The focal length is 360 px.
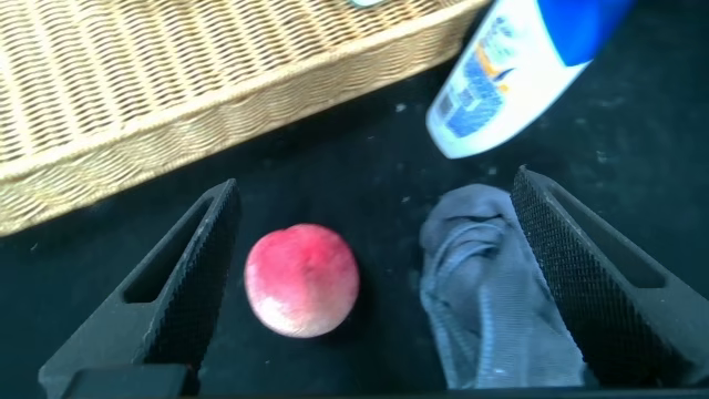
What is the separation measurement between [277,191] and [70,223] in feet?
0.477

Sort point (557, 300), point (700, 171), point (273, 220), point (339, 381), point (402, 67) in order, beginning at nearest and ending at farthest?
point (557, 300) → point (339, 381) → point (273, 220) → point (402, 67) → point (700, 171)

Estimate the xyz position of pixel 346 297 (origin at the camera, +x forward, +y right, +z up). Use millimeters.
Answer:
(201, -1, -56)

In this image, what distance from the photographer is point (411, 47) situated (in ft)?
0.852

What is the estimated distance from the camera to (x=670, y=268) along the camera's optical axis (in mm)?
282

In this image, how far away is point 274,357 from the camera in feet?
0.777

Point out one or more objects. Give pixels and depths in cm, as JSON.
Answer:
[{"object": "grey cloth", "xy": [487, 288], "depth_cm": 20.2}]

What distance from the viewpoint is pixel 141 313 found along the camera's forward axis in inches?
2.76

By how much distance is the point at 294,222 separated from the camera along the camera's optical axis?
263 mm

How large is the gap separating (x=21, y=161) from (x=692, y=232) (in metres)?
0.472

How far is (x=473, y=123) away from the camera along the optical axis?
236 mm

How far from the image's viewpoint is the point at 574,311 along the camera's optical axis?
8.8cm

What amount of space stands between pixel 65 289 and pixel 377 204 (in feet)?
0.726

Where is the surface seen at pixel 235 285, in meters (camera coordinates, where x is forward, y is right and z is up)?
(0.247, -0.078, -0.060)

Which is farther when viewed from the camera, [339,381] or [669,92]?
[669,92]

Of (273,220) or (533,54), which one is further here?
(273,220)

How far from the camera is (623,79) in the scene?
1.075ft

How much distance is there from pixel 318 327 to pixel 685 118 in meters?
0.376
